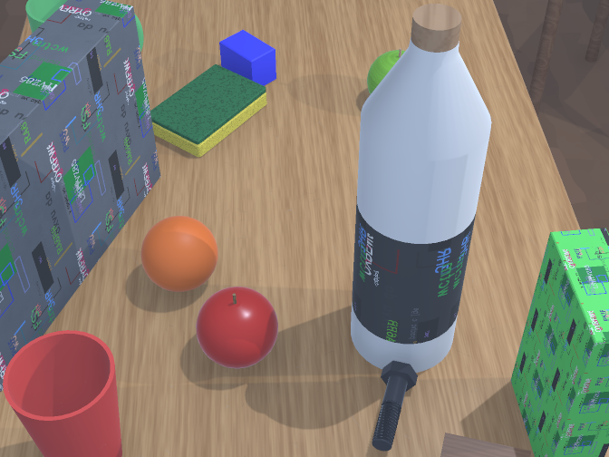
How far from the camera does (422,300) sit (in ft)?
2.228

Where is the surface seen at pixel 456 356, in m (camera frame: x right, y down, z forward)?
(0.127, 0.107, 0.757)

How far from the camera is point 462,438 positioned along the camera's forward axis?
633 millimetres

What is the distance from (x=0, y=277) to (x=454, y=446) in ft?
1.179

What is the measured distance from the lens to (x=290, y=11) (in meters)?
1.129

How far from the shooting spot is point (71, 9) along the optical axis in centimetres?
77.2

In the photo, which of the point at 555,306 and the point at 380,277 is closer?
the point at 555,306

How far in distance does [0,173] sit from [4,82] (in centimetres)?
8.5

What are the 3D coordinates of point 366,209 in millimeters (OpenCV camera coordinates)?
(44, -14, 642)

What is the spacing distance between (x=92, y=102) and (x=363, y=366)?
31.3cm

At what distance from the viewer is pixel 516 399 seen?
0.727m

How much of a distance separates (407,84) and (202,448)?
0.323m

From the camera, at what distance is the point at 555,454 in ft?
2.106

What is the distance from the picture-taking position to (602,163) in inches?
75.00

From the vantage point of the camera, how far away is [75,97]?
2.385ft

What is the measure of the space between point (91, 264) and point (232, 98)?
0.820ft

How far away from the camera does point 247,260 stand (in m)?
0.835

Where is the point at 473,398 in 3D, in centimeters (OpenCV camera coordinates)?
(13.6, 13.7, 72.8)

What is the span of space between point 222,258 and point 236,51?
0.897ft
